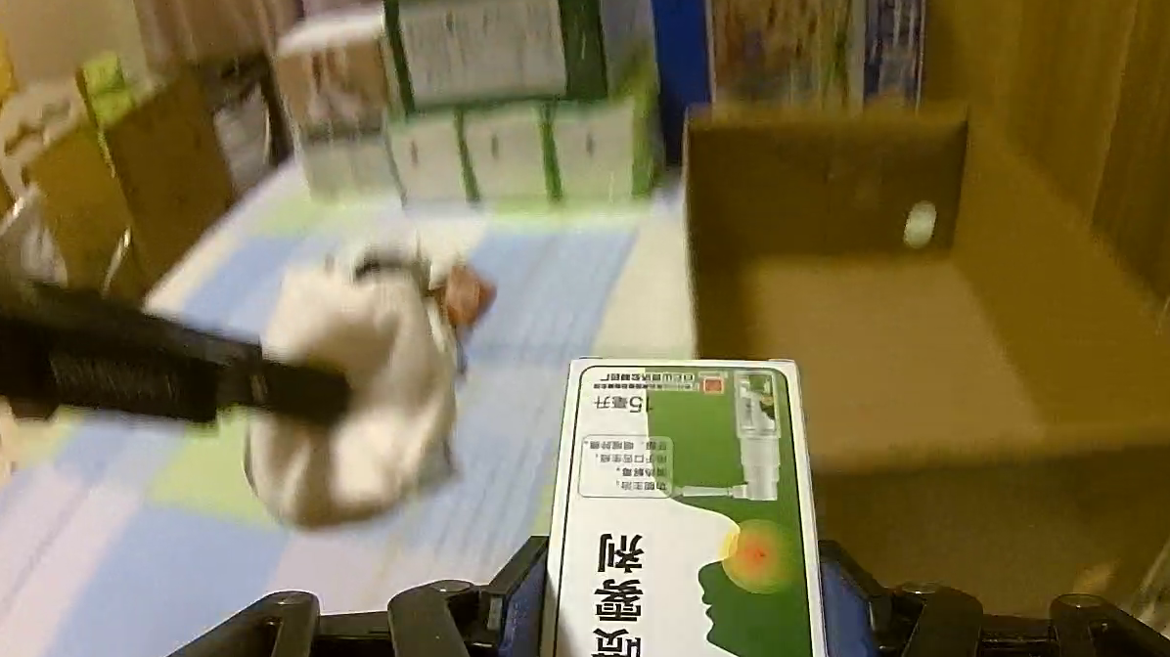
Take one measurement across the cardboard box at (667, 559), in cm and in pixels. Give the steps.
Physical span ≈ 4.9 cm
Endpoints: (548, 559), (818, 559)
Span in the image = 818 − 548 = 270 px
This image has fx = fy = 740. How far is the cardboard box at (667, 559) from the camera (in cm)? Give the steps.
Depth = focal length × physical span ÷ span in the image = 740 × 4.9 ÷ 270 = 13.4 cm
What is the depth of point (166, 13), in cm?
149.7
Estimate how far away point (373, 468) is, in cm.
21.4
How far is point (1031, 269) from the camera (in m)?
0.419
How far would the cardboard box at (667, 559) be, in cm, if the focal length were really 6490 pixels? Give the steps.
Depth = focal length × physical span ÷ span in the image = 6490 × 4.9 ÷ 270 = 117.8 cm
